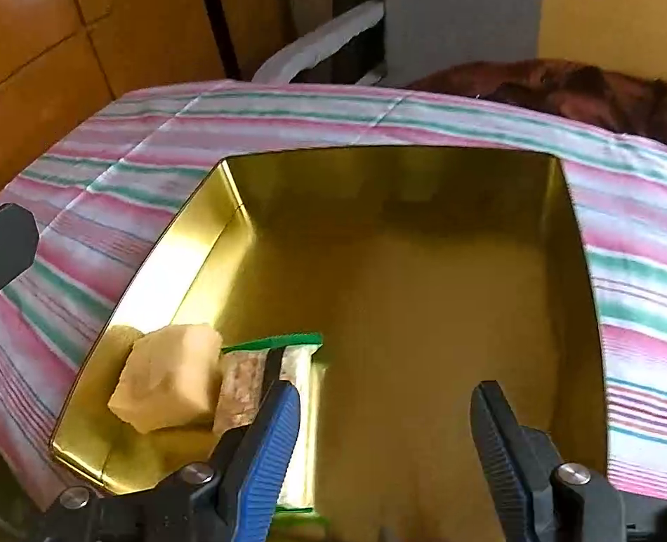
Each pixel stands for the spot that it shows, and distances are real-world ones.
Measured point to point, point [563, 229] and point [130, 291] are 0.29 metres apart.
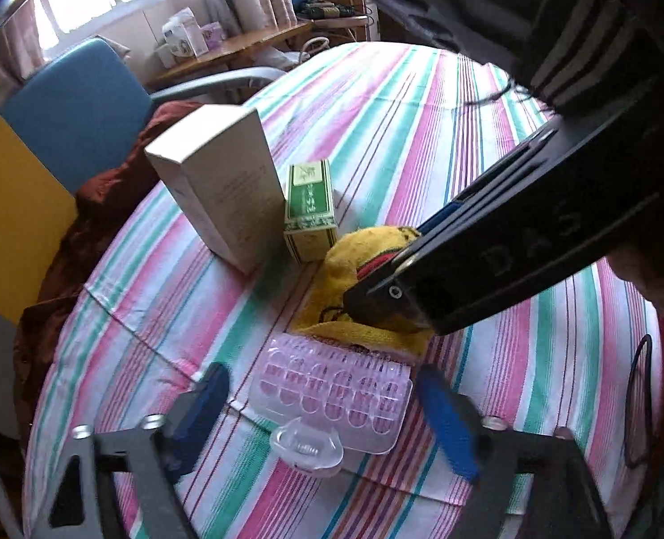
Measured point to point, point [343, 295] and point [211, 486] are 0.13 metres apart.
